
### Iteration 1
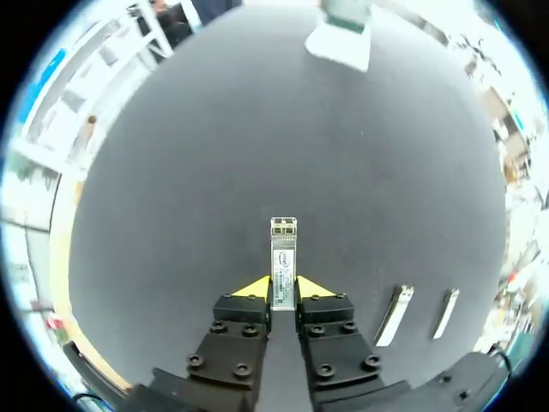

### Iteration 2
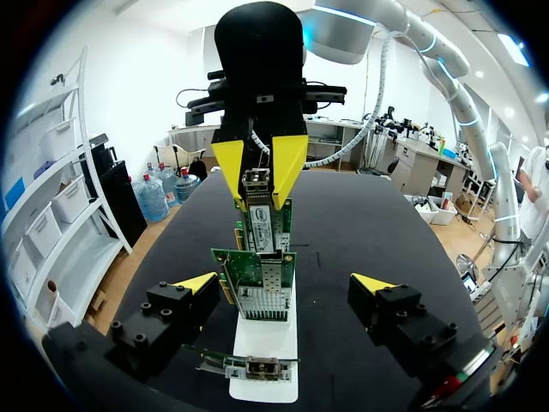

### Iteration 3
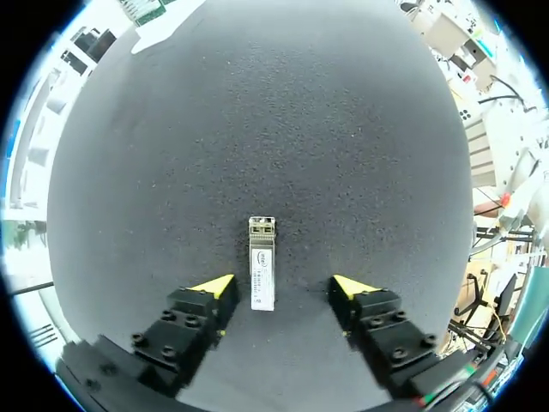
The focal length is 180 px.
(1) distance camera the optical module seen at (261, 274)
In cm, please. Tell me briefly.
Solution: 9.3 centimeters or so.
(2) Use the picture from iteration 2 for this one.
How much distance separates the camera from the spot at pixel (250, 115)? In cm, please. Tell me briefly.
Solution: Roughly 13.8 centimeters from the viewpoint.
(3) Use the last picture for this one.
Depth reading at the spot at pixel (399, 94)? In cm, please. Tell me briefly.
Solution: Close to 10.5 centimeters.
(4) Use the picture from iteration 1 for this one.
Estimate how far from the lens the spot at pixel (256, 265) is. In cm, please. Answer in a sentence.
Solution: It's about 12.1 centimeters away.
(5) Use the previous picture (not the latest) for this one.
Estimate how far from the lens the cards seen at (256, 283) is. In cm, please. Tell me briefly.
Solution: 15.2 centimeters from the camera.
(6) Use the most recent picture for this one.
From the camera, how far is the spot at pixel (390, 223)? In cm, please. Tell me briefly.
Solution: Maybe 9.8 centimeters.
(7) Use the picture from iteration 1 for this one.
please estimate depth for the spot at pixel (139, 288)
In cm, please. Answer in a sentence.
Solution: It's about 11.2 centimeters away.
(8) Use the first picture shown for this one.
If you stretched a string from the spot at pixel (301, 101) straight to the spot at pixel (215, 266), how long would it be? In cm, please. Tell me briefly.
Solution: Close to 15.9 centimeters.
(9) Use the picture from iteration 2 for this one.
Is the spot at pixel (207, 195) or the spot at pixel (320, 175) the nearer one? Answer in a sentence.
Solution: The spot at pixel (207, 195) is nearer.
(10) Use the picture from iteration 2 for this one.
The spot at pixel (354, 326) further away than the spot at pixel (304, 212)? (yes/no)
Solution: no
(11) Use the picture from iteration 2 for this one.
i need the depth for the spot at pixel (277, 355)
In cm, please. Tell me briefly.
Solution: Close to 16.8 centimeters.
